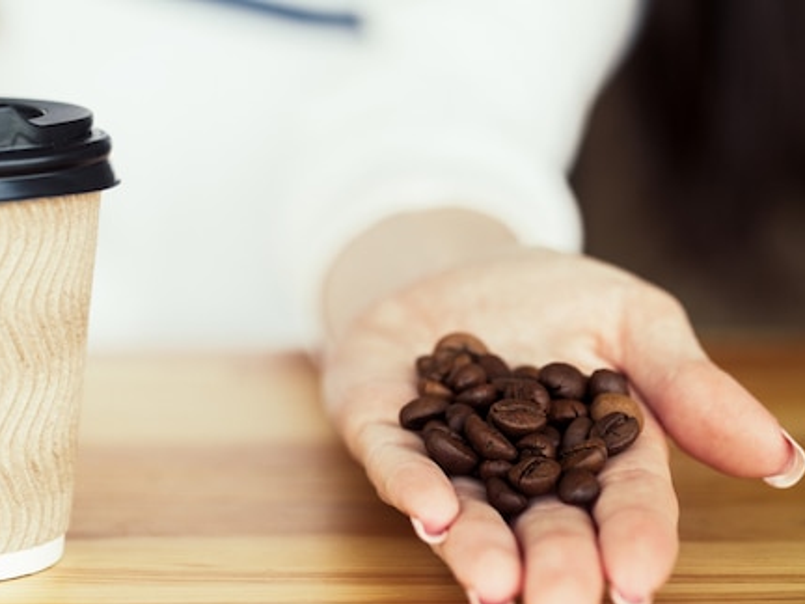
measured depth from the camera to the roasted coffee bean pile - 0.498 metres
